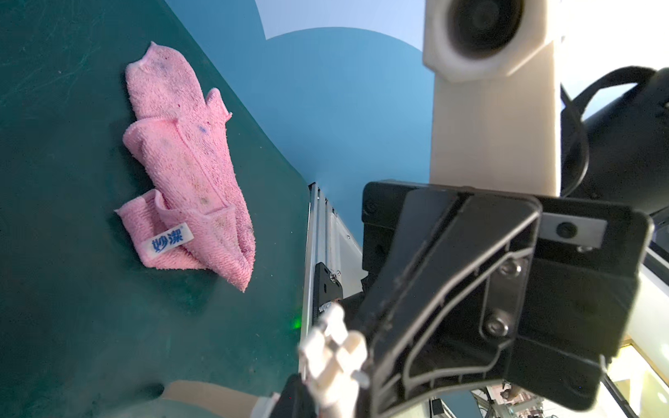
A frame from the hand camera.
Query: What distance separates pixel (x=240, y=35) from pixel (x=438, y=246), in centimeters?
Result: 47.7 centimeters.
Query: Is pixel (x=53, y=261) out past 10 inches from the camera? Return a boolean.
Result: False
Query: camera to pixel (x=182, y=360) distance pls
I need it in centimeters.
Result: 18.5 centimeters.
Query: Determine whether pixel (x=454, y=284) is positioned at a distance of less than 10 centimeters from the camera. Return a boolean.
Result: True
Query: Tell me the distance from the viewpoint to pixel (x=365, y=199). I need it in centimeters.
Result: 14.8 centimeters.
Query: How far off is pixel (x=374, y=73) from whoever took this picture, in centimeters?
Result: 48.4 centimeters.
